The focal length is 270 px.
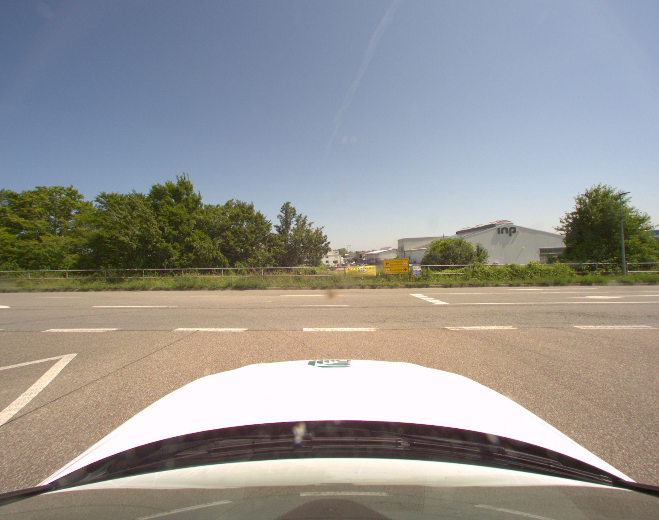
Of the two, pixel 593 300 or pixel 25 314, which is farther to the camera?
pixel 593 300

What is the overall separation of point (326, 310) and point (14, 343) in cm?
688

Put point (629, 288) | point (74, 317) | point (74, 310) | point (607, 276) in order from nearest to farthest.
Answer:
point (74, 317) → point (74, 310) → point (629, 288) → point (607, 276)

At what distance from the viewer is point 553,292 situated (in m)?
12.3

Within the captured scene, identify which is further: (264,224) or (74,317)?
(264,224)

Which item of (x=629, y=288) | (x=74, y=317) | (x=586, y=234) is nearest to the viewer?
(x=74, y=317)

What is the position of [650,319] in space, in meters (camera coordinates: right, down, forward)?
(7.74, 1.42, 6.54)

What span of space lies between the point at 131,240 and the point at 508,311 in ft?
75.2

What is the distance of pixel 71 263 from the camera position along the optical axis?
68.1 ft

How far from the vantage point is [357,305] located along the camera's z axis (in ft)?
30.3

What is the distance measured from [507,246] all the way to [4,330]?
61.7 meters

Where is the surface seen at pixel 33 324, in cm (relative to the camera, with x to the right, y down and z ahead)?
(-770, 165, 679)

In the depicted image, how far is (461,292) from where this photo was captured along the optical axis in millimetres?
12908

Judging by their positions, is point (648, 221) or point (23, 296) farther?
point (648, 221)

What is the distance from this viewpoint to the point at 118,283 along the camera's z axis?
64.2 ft

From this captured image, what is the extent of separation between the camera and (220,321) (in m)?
6.91

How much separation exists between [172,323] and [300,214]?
62.3 ft

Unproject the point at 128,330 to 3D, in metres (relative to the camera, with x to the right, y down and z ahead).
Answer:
(-4.61, 1.60, 5.99)

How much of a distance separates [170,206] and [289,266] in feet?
34.9

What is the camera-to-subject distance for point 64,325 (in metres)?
6.58

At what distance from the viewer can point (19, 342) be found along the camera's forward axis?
5286 mm

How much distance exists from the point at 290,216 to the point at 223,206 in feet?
21.1

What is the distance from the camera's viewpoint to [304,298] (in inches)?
443
